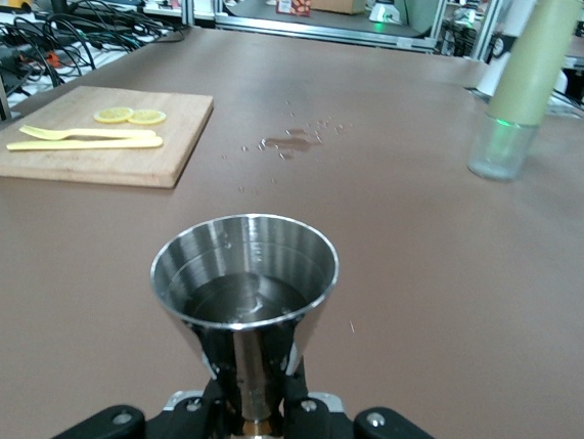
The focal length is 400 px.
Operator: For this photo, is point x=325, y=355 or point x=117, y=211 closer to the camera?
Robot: point x=325, y=355
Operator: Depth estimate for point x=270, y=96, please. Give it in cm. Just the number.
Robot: 84.2
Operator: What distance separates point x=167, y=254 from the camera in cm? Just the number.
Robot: 11.4
